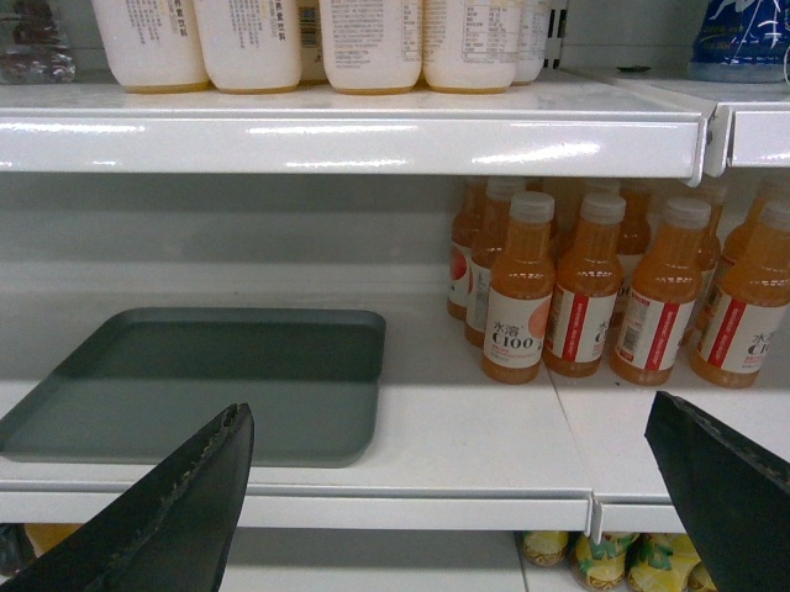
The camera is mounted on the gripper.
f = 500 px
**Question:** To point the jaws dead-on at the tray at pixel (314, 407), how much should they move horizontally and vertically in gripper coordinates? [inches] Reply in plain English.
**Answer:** Aligning the claw with the tray at pixel (314, 407) in the end effector's frame takes 4.0 inches left and 10.3 inches down.

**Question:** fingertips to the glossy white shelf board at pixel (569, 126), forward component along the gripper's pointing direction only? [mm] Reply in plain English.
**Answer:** The fingertips would come level with the glossy white shelf board at pixel (569, 126) after a forward move of 202 millimetres.

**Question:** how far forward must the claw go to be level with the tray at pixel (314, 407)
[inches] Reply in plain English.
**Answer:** The forward distance from the fingertips along the approach axis to the tray at pixel (314, 407) is 11.5 inches.

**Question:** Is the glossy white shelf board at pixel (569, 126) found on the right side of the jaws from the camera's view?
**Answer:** Yep.

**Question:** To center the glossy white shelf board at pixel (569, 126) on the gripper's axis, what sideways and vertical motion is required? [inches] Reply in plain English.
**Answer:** In the gripper's own frame, pointing the fingers straight at the glossy white shelf board at pixel (569, 126) calls for a shift of 3.0 inches right and 0.8 inches up.

